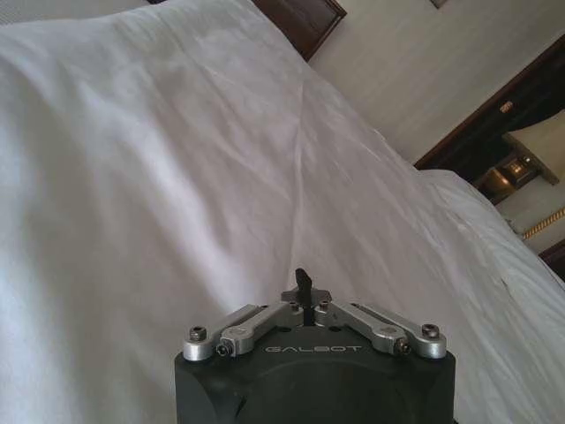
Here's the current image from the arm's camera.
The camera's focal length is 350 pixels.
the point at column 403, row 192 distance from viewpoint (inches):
32.6
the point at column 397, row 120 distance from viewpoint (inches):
130.7
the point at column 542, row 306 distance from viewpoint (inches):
36.5
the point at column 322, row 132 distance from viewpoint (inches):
26.3
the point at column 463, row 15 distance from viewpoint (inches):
111.5
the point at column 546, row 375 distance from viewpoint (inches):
25.5
